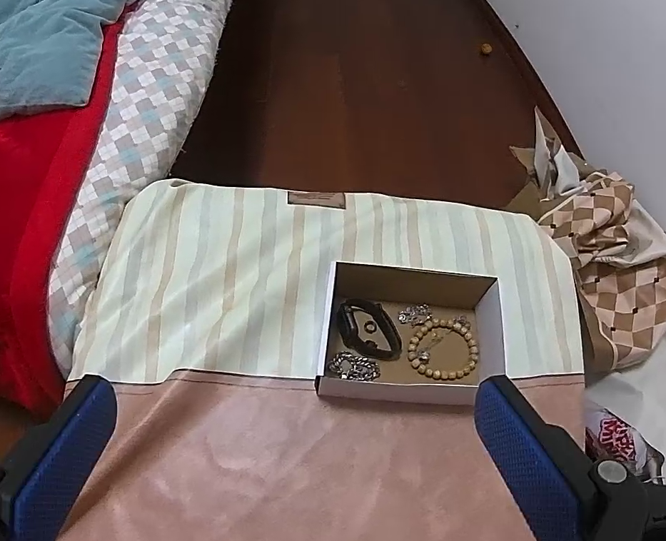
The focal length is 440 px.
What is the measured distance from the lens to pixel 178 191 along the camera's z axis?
0.54m

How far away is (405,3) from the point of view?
1.77 meters

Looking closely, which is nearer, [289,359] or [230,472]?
[230,472]

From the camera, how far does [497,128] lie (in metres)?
1.34

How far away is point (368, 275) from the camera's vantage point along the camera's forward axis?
44.7 cm

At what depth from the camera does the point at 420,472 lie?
1.305 ft

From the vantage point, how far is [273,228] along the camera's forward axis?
0.52 metres

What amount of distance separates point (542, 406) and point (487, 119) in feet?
3.84

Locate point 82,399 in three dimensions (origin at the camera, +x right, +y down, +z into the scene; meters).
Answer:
(-0.061, 0.033, 0.092)

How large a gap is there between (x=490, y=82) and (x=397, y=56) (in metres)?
0.37

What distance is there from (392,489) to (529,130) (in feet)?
4.40

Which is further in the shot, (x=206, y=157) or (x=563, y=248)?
(x=206, y=157)

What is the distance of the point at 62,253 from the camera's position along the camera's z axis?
17.76 inches

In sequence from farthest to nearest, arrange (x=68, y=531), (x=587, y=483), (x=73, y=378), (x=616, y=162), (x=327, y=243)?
(x=616, y=162)
(x=327, y=243)
(x=73, y=378)
(x=68, y=531)
(x=587, y=483)

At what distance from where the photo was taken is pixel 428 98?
4.554 ft

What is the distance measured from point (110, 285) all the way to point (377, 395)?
0.33 meters

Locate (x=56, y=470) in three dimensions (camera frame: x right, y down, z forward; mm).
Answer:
(-57, 43, 72)

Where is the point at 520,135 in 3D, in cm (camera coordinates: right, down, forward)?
(64.0, -44.3, 133.5)

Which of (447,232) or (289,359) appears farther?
(447,232)

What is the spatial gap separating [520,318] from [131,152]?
57.1cm

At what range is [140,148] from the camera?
584 mm

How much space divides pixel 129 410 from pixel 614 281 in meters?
0.92

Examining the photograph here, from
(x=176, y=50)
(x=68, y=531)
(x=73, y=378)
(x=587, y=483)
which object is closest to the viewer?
(x=587, y=483)
